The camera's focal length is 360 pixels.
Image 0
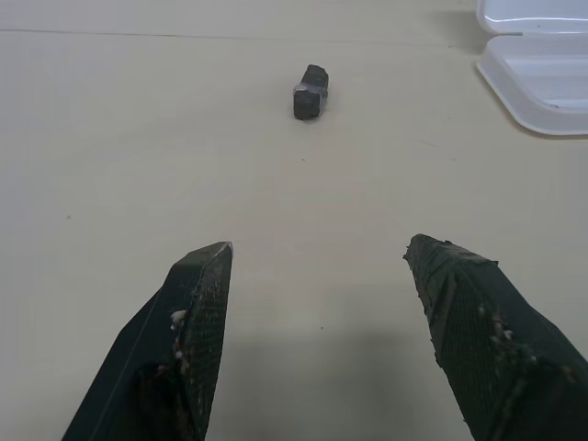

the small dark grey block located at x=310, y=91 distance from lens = 7.6 in.
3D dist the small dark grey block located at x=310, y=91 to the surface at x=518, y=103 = 5.1 in.
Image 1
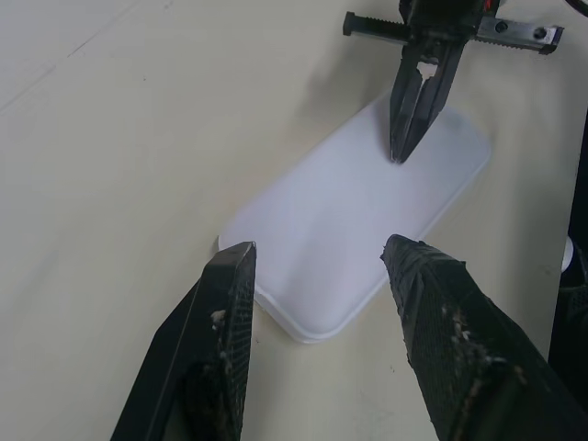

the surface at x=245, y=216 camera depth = 8.1 in.
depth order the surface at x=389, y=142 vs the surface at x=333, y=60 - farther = The surface at x=333, y=60.
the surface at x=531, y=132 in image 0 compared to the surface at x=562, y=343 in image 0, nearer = The surface at x=562, y=343 in image 0.
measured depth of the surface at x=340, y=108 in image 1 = 10.2 in.
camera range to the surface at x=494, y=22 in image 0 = 10.0 in.
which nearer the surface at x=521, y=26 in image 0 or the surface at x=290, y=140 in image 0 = The surface at x=290, y=140 in image 0.
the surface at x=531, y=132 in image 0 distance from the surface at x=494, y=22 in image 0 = 3.9 in.
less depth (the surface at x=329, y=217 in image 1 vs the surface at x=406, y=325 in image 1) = The surface at x=406, y=325 in image 1.
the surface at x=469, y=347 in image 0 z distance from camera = 2.8 in.
